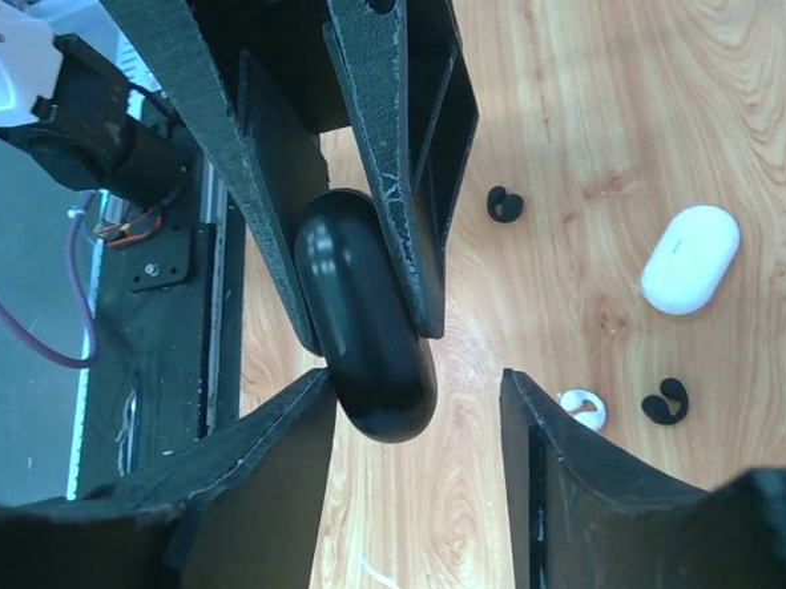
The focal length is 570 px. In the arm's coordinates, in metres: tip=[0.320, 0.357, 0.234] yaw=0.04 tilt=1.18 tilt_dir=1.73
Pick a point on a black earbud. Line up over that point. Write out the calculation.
Black earbud: at (655, 406)
Spot straight below the gripper: (413, 384)
Gap right in the image ≈ 0.072 m
Gap up in the image ≈ 0.016 m (measured parallel to the ground, though from here the point appears below the landing spot)
Image right, in the arm's axes = (cos(yaw), sin(yaw)) = (cos(0.04), sin(0.04)) = (0.999, 0.040)
Image up, in the arm's axes = (-sin(yaw), cos(yaw)) = (-0.040, 0.999)
Move = gap right * image right + gap up * image up = 0.072 * (0.999, 0.040) + 0.016 * (-0.040, 0.999) = (0.071, 0.019) m
Target = tip + move = (0.320, 0.357) + (0.071, 0.019) = (0.391, 0.376) m
Length of the move = sqrt(0.071^2 + 0.019^2) = 0.073 m
Lined up before moving (within 0.02 m)? 0.073 >= 0.02, so no
